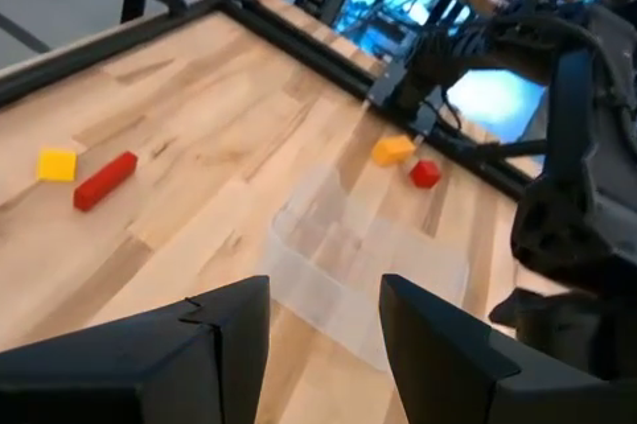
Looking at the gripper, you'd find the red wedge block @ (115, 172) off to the left in this shot.
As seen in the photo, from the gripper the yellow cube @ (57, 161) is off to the left.
